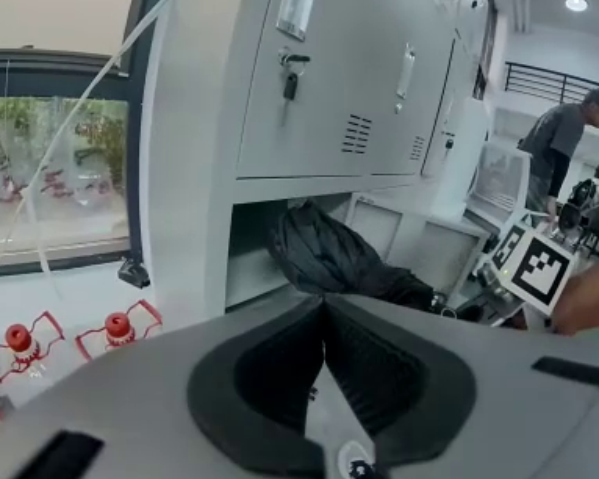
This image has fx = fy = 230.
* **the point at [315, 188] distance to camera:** 349 millimeters
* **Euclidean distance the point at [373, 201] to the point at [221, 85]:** 326 millimeters
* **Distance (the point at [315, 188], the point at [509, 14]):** 7248 millimeters
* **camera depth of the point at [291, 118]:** 258 millimeters
